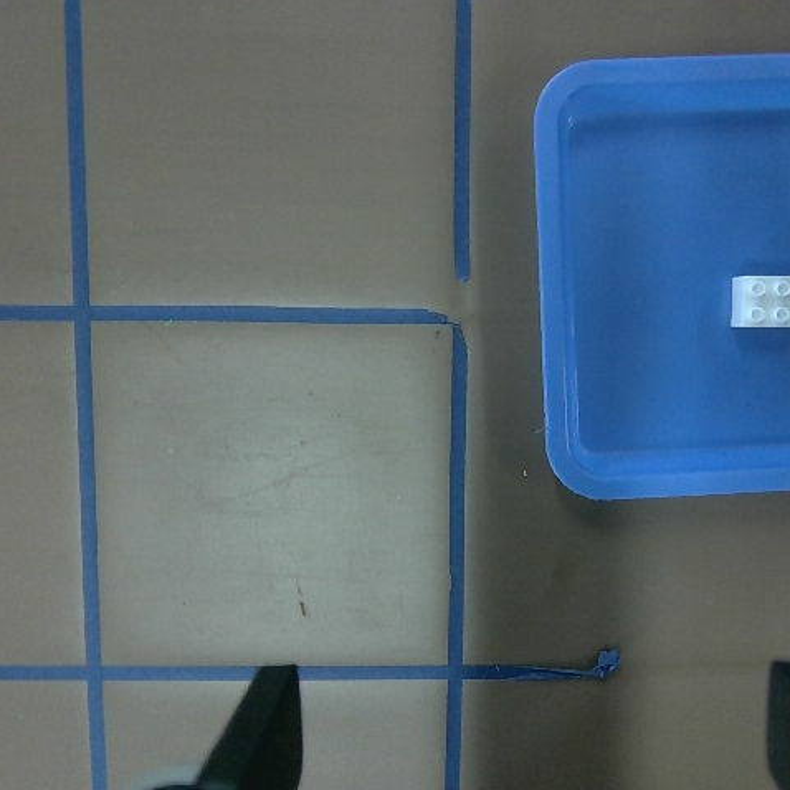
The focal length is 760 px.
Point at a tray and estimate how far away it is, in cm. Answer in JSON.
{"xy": [693, 171], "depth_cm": 49.3}
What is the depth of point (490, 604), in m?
0.519
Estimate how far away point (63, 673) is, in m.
0.515
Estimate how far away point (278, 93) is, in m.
0.482
